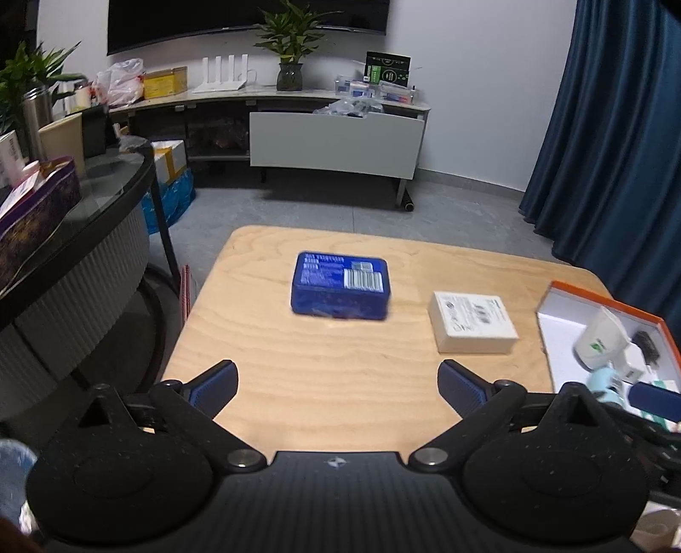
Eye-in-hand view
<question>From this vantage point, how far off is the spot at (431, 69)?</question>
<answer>116.6cm from the camera.</answer>
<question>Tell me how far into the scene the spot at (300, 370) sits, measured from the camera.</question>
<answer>Depth: 25.0cm.</answer>
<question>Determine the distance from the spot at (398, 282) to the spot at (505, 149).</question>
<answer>Roughly 151.3cm in a straight line.</answer>
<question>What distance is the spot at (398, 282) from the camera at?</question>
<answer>Depth: 34.3cm.</answer>
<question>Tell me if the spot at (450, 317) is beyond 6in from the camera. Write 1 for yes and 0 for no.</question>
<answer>1</answer>
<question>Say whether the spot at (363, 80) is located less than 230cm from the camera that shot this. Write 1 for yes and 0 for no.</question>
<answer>1</answer>
